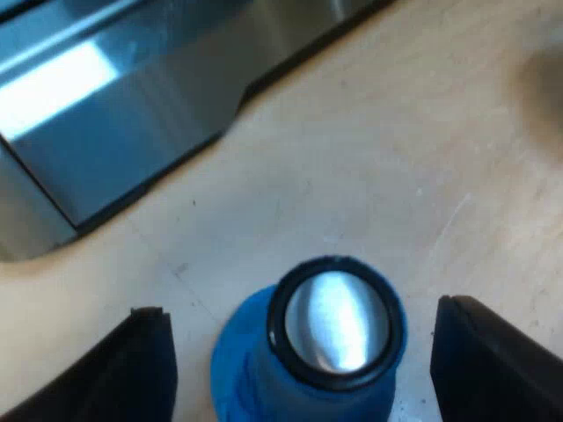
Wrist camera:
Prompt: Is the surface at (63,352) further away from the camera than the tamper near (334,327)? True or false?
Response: true

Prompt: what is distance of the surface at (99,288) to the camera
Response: 6.4 inches

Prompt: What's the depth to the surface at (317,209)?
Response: 7.0 inches

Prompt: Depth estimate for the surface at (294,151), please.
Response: 7.4 inches

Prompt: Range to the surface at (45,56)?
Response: 5.0 inches

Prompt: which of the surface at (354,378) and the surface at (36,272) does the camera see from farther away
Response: the surface at (36,272)

